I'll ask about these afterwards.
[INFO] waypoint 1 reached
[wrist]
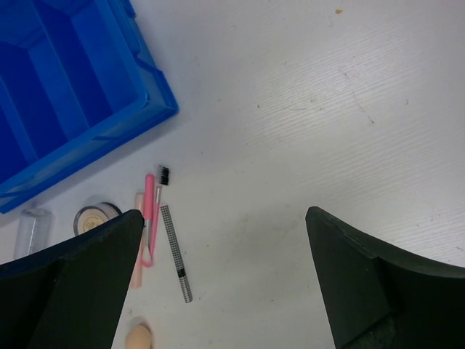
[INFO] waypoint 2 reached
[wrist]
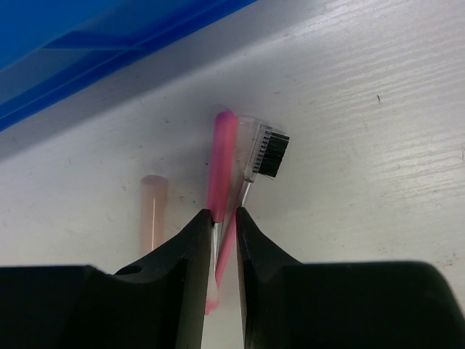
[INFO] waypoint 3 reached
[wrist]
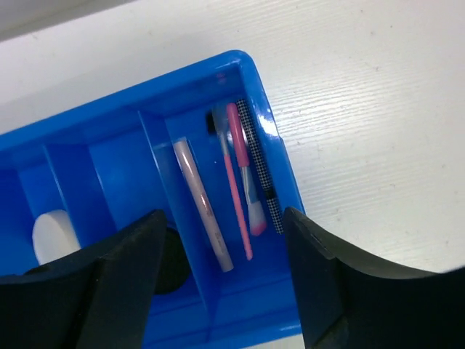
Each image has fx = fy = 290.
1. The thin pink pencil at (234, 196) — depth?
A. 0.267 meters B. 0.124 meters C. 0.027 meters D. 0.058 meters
A
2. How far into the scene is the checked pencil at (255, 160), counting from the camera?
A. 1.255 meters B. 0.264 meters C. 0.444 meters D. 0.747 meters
B
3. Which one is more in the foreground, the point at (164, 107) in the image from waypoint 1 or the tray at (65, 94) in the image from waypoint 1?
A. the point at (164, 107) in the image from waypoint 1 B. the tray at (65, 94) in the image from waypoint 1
A
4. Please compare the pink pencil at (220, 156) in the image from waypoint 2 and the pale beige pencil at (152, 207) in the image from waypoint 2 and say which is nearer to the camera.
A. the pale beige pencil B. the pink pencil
B
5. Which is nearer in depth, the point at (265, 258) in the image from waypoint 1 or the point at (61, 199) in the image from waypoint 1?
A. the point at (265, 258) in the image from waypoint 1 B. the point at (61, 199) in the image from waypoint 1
A
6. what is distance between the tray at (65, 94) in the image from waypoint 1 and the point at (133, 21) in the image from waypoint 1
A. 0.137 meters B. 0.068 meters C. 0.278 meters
A
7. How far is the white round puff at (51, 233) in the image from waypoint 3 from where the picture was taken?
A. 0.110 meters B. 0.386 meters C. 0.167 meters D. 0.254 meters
D
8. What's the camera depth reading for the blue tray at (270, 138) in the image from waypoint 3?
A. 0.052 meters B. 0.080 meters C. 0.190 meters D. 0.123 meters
C
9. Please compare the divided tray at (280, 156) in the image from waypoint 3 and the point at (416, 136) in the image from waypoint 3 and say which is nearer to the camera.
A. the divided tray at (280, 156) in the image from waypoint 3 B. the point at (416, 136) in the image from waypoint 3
A
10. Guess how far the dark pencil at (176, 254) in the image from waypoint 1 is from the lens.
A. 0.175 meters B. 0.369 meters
B
